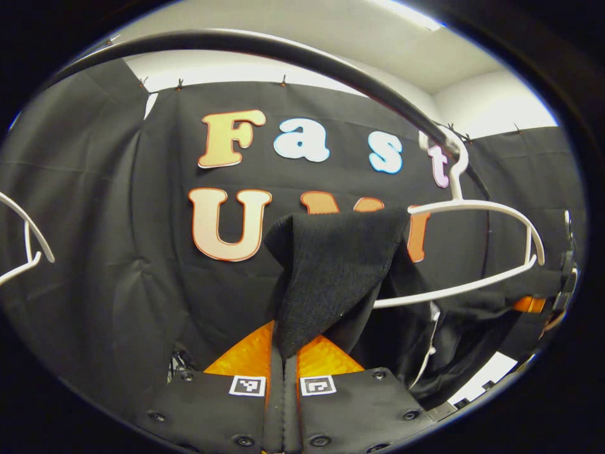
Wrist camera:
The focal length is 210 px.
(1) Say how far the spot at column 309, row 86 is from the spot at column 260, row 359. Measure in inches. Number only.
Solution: 48.1
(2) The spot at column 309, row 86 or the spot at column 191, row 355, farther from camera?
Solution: spot at column 309, row 86
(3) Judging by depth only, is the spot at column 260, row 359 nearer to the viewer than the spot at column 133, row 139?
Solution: yes
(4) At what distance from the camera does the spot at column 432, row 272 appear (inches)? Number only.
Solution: 31.4
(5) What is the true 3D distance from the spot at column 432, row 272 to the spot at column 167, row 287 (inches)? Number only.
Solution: 48.0
